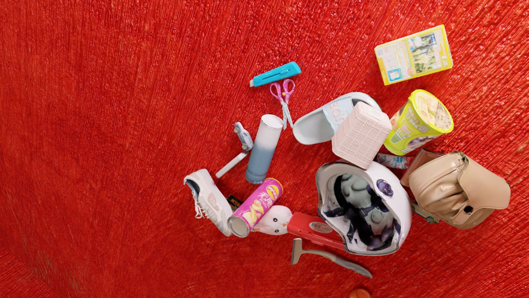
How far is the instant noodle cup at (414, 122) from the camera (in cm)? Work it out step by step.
Opposite edges: (383, 144), (448, 110)
True size parallel to the image plane ≈ 16.0 cm
Apparent size = sqrt((448 - 383)^2 + (144 - 110)^2) = 73 px
Focal length ≈ 380 px
Depth = focal length * true size / apparent size = 380 * 16.0 / 73 = 83.3 cm
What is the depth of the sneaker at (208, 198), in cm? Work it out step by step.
Opposite edges: (192, 173), (227, 236)
True size parallel to the image plane ≈ 23.3 cm
Apparent size = sqrt((227 - 192)^2 + (236 - 173)^2) = 72 px
Depth = focal length * true size / apparent size = 380 * 23.3 / 72 = 123.0 cm
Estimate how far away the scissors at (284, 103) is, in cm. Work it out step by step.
Opposite edges: (276, 82), (292, 128)
True size parallel to the image plane ≈ 12.8 cm
Apparent size = sqrt((292 - 276)^2 + (128 - 82)^2) = 49 px
Depth = focal length * true size / apparent size = 380 * 12.8 / 49 = 99.3 cm
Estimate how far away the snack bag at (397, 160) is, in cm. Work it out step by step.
Opposite edges: (375, 159), (410, 163)
True size parallel to the image plane ≈ 8.7 cm
Apparent size = sqrt((410 - 375)^2 + (163 - 159)^2) = 35 px
Depth = focal length * true size / apparent size = 380 * 8.7 / 35 = 94.5 cm
